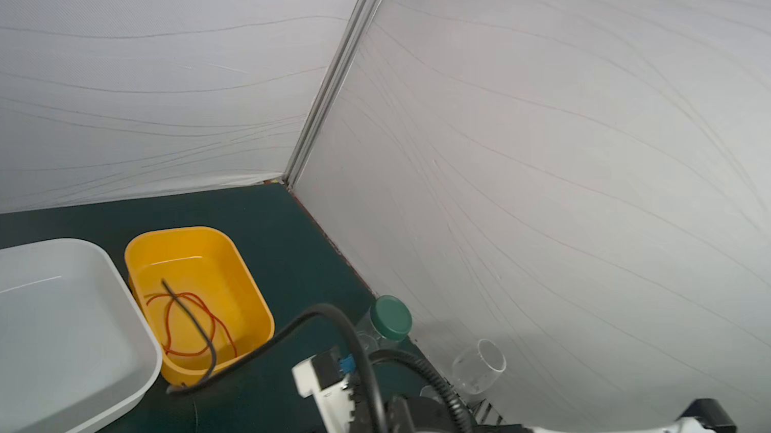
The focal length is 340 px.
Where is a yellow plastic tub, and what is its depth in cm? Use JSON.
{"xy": [189, 256], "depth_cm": 61.9}
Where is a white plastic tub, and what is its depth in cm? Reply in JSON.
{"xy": [49, 348], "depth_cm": 43.4}
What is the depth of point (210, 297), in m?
0.59
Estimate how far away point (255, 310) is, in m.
0.58
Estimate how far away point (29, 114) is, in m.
0.48
